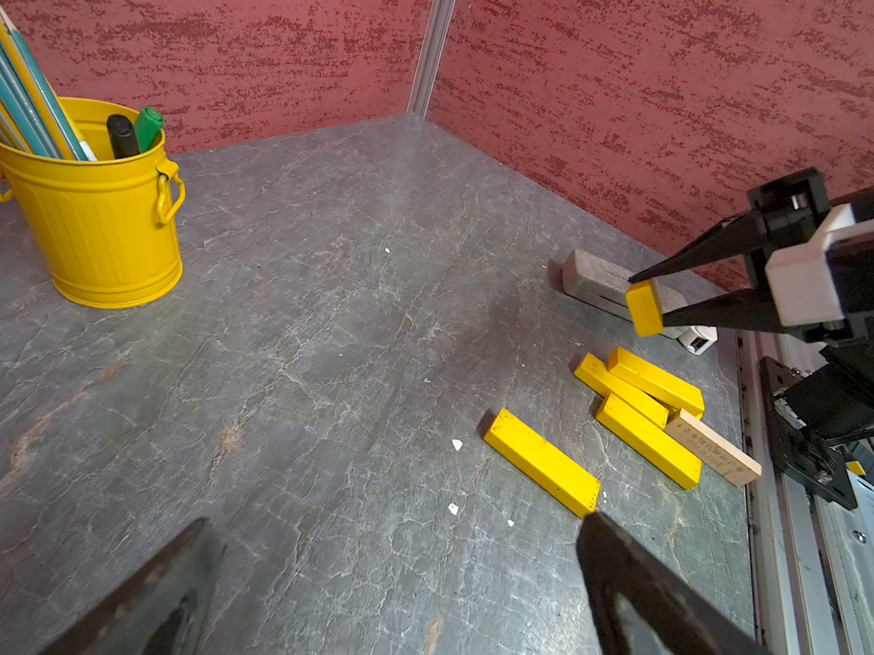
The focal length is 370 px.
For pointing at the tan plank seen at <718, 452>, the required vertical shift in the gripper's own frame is down.
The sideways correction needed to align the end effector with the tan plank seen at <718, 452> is 0.307 metres right.
